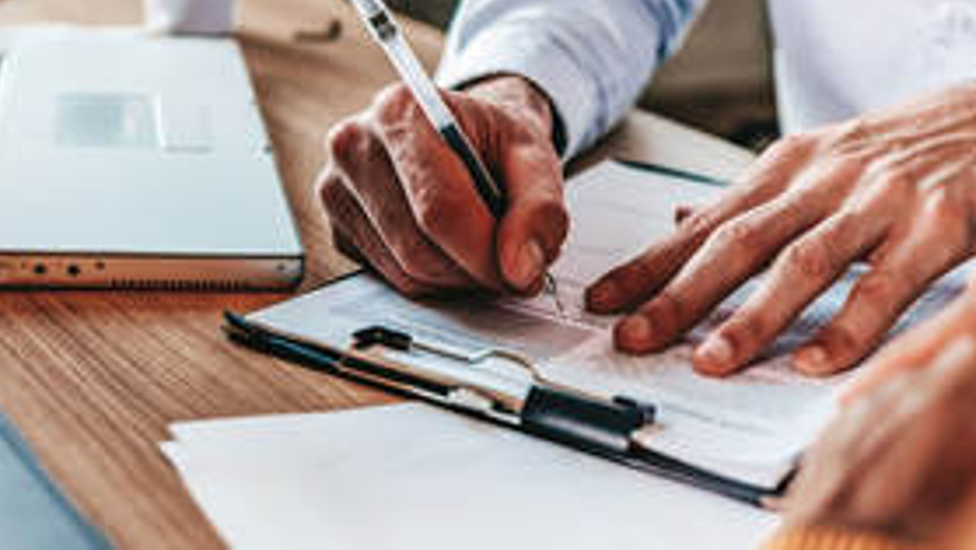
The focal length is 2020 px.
how far away is the white paper at (582, 338) from the camera in this shot 72.3 centimetres
how far away is the spot at (725, 369) from the camera in this shot 69.0 centimetres
how far away is the clipboard from the camera in this shot 67.2 centimetres
how far away is the spot at (463, 243) from the camera in this shot 73.3 centimetres
how far away is the spot at (680, 443) from the camera in this shot 64.1 centimetres
how far away is the spot at (78, 432) from the camera in this shot 66.0 centimetres
